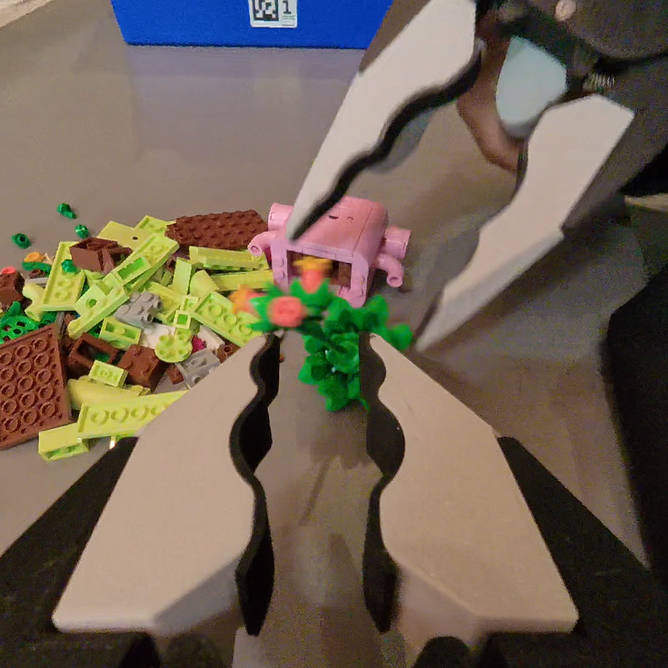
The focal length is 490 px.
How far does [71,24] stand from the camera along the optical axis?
0.499 m

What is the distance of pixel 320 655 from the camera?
146 millimetres

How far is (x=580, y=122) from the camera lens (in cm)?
17.2

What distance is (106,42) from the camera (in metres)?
0.472

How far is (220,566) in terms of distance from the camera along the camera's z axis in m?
0.066

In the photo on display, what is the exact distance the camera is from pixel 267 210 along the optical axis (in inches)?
12.14

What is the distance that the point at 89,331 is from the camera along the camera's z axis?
224 millimetres

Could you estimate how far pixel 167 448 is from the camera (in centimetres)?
8.9

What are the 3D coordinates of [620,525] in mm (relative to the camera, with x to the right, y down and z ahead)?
(108, 74, 180)

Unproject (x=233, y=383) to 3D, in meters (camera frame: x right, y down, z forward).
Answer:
(-0.022, 0.012, 0.109)

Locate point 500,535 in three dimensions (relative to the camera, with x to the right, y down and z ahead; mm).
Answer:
(25, 31, 72)

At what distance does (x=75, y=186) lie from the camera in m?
0.319
